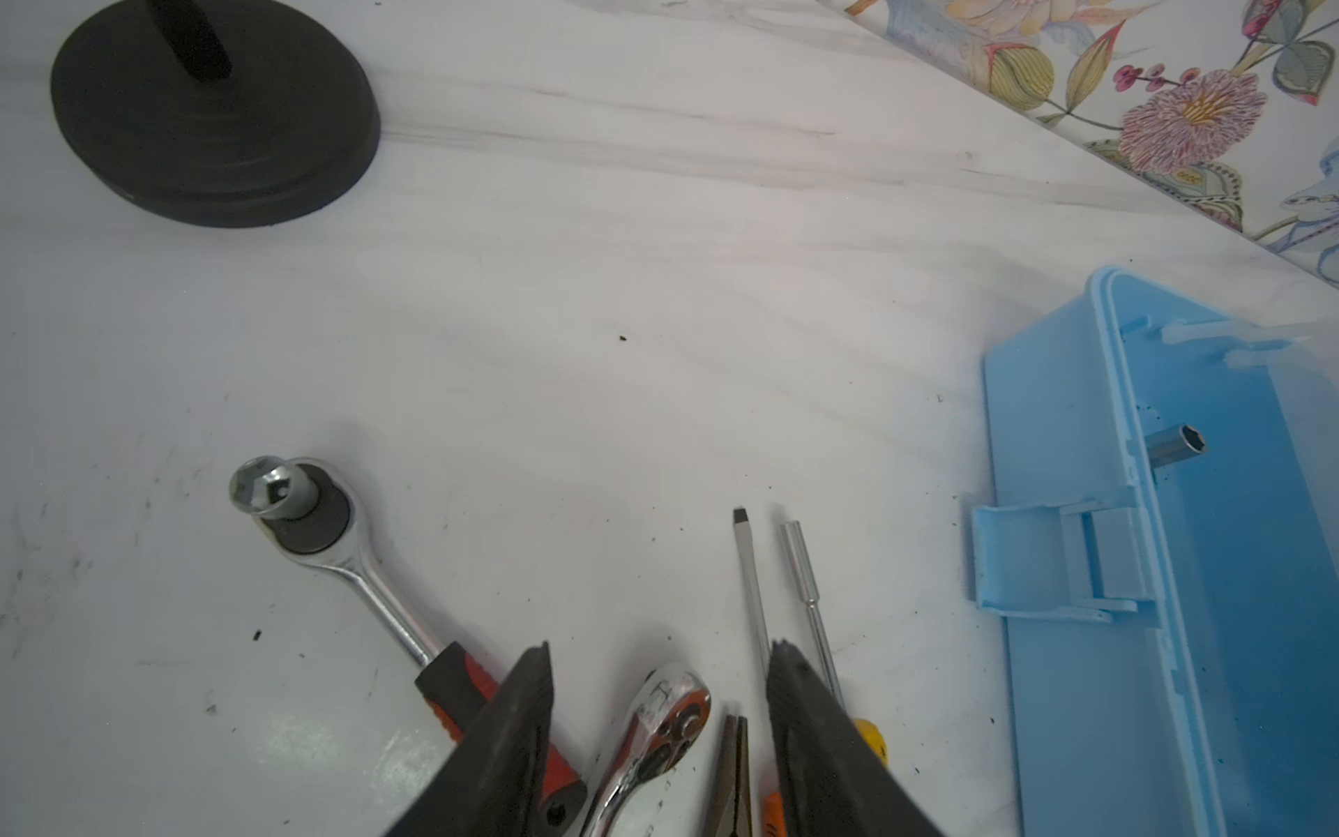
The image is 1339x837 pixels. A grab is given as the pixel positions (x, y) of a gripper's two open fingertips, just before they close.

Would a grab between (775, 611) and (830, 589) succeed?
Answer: Yes

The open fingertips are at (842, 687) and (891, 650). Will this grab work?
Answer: No

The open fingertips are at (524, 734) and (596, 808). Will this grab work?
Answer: No

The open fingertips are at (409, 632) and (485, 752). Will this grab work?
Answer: Yes

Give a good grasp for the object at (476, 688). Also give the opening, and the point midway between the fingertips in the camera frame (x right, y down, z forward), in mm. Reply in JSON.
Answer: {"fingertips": [[407, 640], [501, 724]], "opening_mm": 43, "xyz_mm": [-73, 90, 164]}

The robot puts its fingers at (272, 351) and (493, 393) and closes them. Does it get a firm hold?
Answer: No

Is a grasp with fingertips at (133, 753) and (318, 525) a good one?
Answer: No

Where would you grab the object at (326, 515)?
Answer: [[293, 646], [338, 406]]

